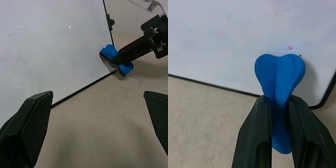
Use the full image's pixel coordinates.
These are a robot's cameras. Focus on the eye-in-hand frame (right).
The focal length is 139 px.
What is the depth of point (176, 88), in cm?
15.9
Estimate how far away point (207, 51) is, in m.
0.123
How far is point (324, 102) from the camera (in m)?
0.128
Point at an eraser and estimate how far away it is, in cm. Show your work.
Position in the image: (280, 80)
Endpoints: (279, 56), (279, 152)
Size in pixels = 152 − 56 = 96 px
Physical size ≈ 6.7 cm
Depth = focal length × physical size / size in pixels = 139 × 6.7 / 96 = 9.7 cm
